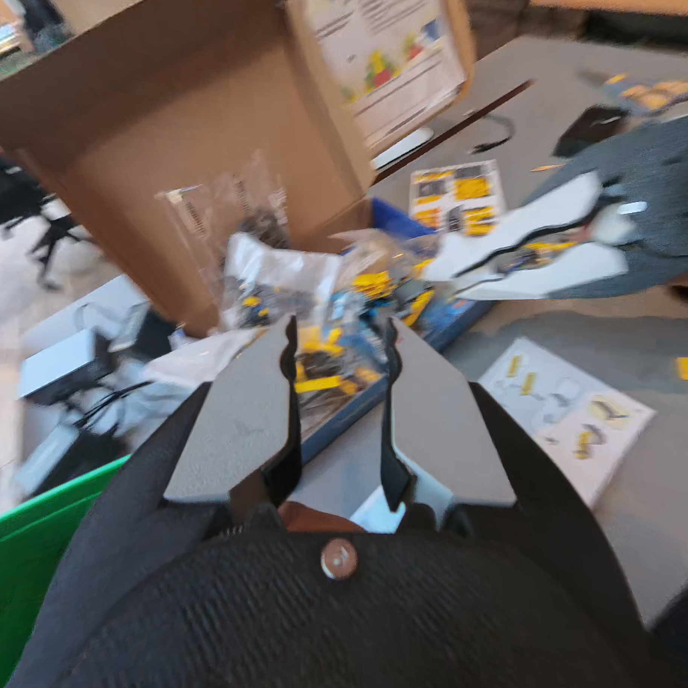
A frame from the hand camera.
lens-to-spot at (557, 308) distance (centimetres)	34.9
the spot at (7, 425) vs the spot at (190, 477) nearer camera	spot at (190, 477)
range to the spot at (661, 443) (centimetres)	26.3
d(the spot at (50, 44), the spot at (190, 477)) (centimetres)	257.8
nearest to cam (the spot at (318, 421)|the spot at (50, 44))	spot at (318, 421)
